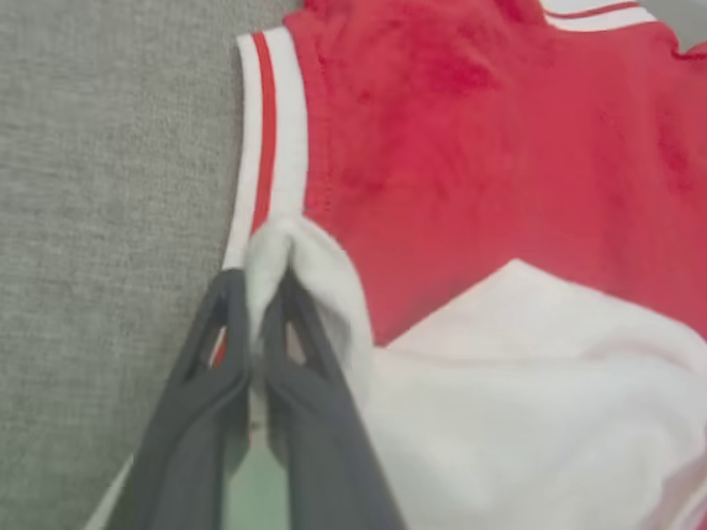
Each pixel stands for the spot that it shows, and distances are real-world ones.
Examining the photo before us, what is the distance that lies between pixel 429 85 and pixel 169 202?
3.26 inches

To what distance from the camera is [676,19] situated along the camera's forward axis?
32.2cm

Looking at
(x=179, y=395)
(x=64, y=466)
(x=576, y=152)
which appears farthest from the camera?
(x=576, y=152)

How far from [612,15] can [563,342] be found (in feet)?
0.56

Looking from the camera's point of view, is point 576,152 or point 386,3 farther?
point 576,152

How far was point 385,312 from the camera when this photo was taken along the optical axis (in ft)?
0.48

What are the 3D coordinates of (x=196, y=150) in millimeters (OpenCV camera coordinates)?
(-40, -29, 150)

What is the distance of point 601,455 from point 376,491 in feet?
0.29

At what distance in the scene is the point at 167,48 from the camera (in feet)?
0.53

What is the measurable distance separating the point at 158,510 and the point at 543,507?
0.300ft

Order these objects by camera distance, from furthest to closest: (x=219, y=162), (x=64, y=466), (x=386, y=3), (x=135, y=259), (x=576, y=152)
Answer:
(x=576, y=152) → (x=386, y=3) → (x=219, y=162) → (x=135, y=259) → (x=64, y=466)

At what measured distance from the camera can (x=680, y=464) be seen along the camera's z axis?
0.15 m

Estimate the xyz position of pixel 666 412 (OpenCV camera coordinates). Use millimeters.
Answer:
(72, 34, 149)

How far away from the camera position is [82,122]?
5.54 inches

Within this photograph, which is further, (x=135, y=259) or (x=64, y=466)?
(x=135, y=259)

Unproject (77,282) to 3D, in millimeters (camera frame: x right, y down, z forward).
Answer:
(-58, 4, 122)

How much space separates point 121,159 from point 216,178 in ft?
0.08

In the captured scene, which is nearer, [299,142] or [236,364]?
[236,364]

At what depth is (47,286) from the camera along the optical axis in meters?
0.12

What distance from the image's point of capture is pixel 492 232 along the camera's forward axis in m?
0.17

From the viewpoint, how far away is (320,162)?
154 mm

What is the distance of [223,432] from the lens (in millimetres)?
73

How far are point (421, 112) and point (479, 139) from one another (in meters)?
0.02
